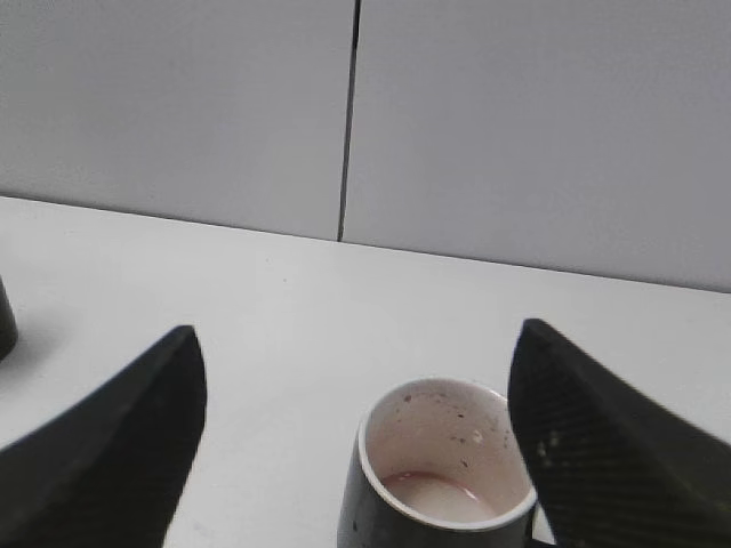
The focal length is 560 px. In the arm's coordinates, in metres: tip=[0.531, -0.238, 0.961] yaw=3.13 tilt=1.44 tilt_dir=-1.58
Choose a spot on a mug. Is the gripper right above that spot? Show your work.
Mug: pixel (440, 481)
Where the gripper would land: below the picture
Error right in the picture ~ 0.049 m
Error up in the picture ~ 0.099 m
Picture right, in the arm's axes = (cos(yaw), sin(yaw)) = (cos(3.13), sin(3.13)) = (-1.000, 0.012)
Picture up, in the arm's axes = (-sin(yaw), cos(yaw)) = (-0.012, -1.000)
Move = error right * picture right + error up * picture up = 0.049 * (-1.000, 0.012) + 0.099 * (-0.012, -1.000) = (-0.050, -0.098) m
New position = tip + move = (0.531, -0.238) + (-0.050, -0.098) = (0.481, -0.336) m
Distance to move = sqrt((-0.050)**2 + (-0.098)**2) = 0.110 m
Lined up (within 0.02 m)? 0.110 >= 0.02, so no
